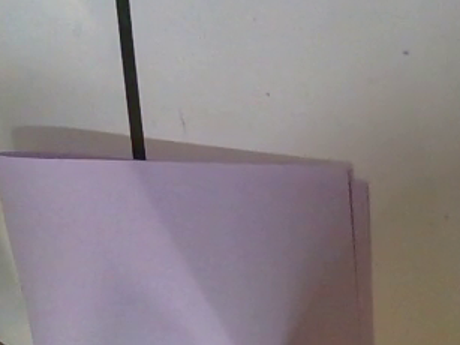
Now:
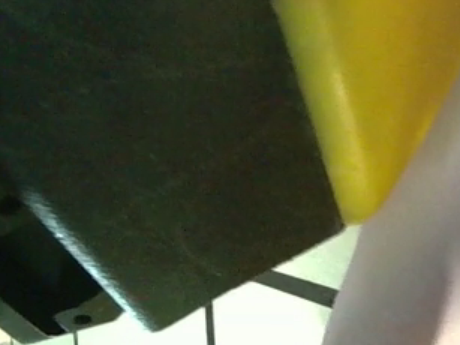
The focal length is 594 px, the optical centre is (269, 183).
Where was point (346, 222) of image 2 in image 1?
moved
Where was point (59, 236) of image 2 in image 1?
out of view
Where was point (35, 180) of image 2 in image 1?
out of view
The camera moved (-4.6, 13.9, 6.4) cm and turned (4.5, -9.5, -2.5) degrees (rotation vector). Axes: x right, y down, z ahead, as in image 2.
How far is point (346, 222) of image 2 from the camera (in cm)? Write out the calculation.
Match in image 1: it moved, so can't triangulate
Depth ≈ 7.2 cm
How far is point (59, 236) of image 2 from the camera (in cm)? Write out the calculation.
Match in image 1: out of view, so can't triangulate
Depth ≈ 6.5 cm
